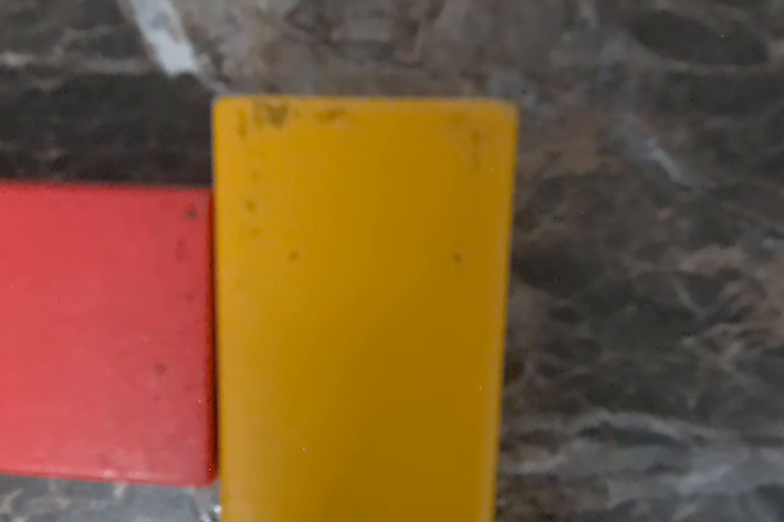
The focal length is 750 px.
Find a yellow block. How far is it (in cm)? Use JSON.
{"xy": [364, 192], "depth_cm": 7.2}
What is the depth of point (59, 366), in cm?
8.0
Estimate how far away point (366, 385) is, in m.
0.076
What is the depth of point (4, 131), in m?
0.089
